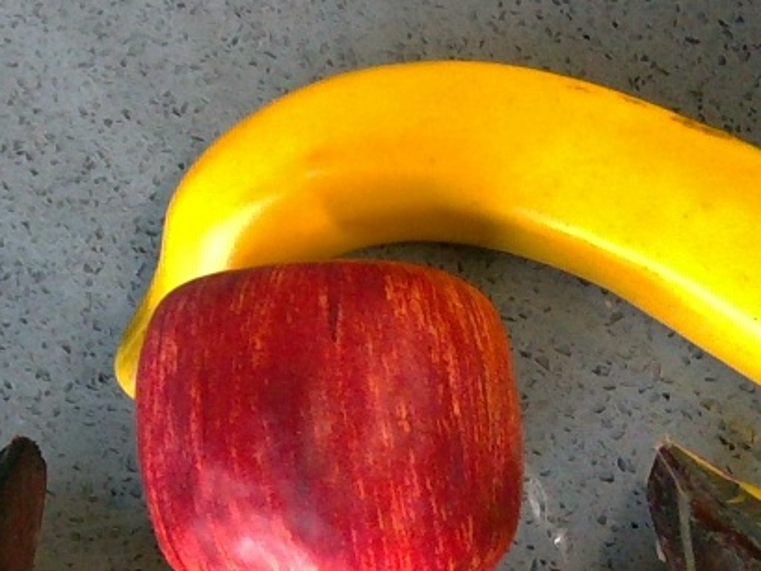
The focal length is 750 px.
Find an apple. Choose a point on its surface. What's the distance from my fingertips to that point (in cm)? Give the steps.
Where the fingertips would meet: at (335, 466), depth ≈ 10.2 cm
Apple: at (328, 406), depth ≈ 10.9 cm
Forward = object depth − fingertip depth = 10.9 − 10.2 = 0.7 cm
Right of the fingertips ≈ 0.0 cm
Down from the fingertips ≈ -0.7 cm
Straight-line distance = √(forward² + right² + down²) = √(0.7² + 0.0² + (-0.7)²) = 1.0 cm
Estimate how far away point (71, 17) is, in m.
0.217
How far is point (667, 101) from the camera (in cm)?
17.9
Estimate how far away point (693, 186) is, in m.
0.137
